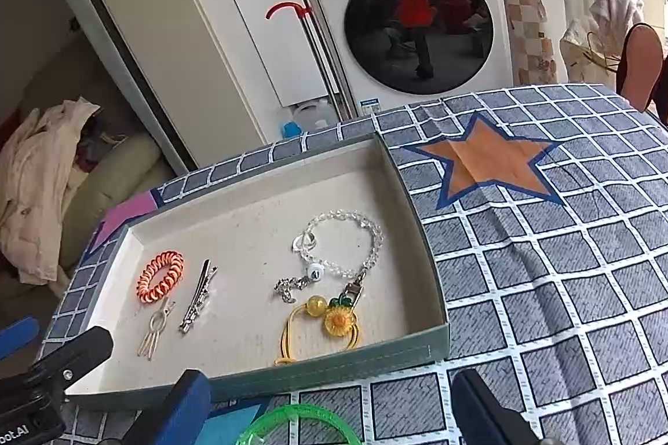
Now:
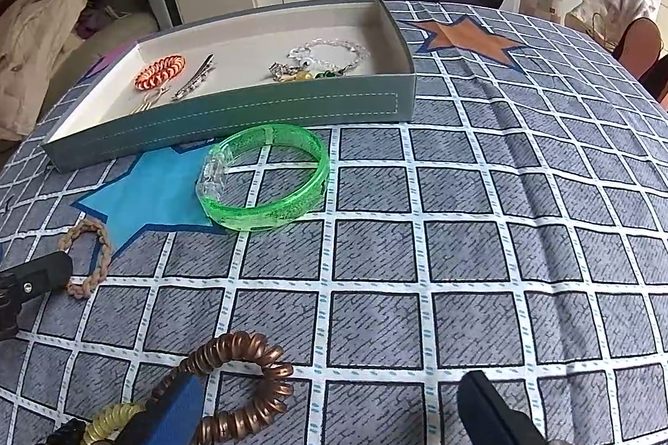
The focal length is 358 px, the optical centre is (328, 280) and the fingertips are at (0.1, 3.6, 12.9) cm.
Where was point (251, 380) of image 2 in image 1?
out of view
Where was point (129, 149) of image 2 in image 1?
[151, 407]
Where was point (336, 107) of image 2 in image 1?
[362, 369]
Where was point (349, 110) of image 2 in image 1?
[377, 368]
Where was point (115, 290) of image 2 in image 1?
out of view
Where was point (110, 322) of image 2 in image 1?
out of view
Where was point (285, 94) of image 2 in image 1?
[302, 370]
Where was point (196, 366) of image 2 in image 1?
out of view
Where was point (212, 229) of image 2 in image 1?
out of view
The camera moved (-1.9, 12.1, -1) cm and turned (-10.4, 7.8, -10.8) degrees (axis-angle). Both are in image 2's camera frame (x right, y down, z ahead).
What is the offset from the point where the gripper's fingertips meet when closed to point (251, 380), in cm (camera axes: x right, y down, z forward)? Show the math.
Same point in image 1: out of view, so can't triangulate
Depth ~ 13.7 cm
Right of the camera ~ -3.1 cm
Down from the camera ~ 4.0 cm
Offset = (right, down, depth) - fingertips = (-3.1, 4.0, 13.7) - (0.1, 3.6, 12.9) = (-3.2, 0.4, 0.8) cm
Would closing now pinch that exact spot? maybe
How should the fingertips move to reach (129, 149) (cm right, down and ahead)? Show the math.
Same point in image 1: (151, 407)
Lens distortion: too large to triangulate
Depth ~ 22.2 cm
Right of the camera ~ -14.8 cm
Down from the camera ~ -9.8 cm
Offset = (right, down, depth) - fingertips = (-14.8, -9.8, 22.2) - (0.1, 3.6, 12.9) = (-14.9, -13.4, 9.3) cm
Would closing now pinch that exact spot? no
